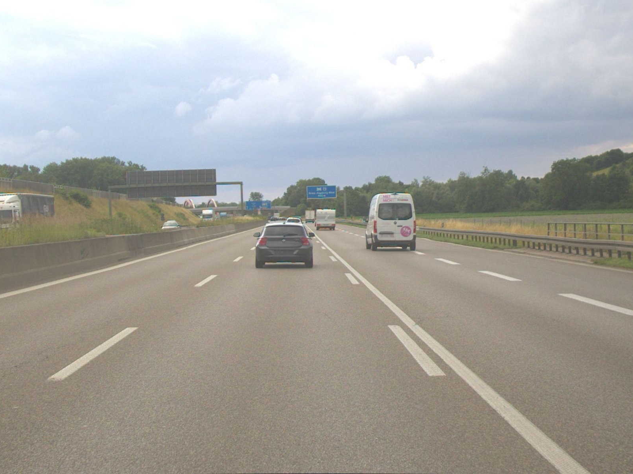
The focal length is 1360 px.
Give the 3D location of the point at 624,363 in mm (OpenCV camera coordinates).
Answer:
(3272, 1334, 14396)

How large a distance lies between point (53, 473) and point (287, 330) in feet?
34.6

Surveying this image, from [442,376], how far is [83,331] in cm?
693

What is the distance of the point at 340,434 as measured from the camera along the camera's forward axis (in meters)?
9.60

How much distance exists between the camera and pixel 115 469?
8330 mm

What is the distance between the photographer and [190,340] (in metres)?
17.0

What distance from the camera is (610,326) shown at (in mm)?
19326

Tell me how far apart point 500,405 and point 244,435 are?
2576 mm

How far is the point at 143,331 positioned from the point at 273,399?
716 cm

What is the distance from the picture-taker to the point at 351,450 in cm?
892

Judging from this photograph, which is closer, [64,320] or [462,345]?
[462,345]

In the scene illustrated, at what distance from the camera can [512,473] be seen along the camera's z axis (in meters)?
8.09

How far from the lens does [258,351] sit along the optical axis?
51.0 ft

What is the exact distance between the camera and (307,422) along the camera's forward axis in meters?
10.2

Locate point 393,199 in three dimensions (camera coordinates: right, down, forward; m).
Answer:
(3.43, -1.66, 60.75)

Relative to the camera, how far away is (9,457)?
339 inches

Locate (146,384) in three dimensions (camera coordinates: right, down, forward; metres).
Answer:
(-1.58, 1.36, 12.59)

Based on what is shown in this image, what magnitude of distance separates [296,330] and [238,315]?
2844mm

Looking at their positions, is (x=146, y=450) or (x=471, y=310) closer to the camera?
(x=146, y=450)

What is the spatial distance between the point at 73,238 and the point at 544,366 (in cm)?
2734

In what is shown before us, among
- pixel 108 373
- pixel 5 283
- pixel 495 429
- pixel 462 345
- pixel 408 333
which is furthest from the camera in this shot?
pixel 5 283

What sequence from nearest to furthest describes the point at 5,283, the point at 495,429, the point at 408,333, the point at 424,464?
the point at 424,464, the point at 495,429, the point at 408,333, the point at 5,283

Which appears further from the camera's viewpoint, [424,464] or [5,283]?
[5,283]
